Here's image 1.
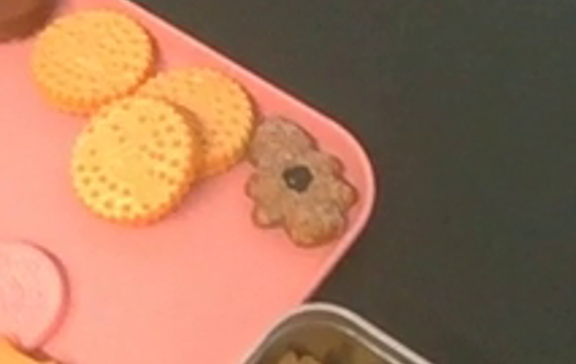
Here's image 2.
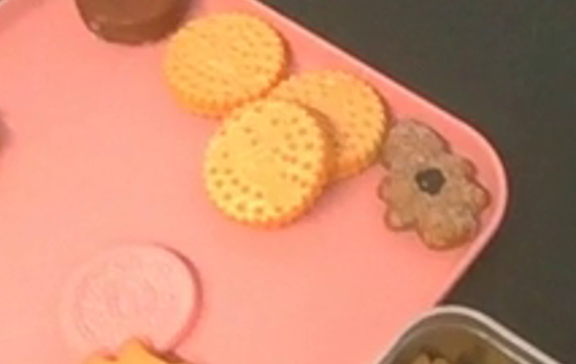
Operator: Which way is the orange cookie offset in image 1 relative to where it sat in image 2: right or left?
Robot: Left.
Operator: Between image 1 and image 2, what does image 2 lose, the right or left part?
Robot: Right.
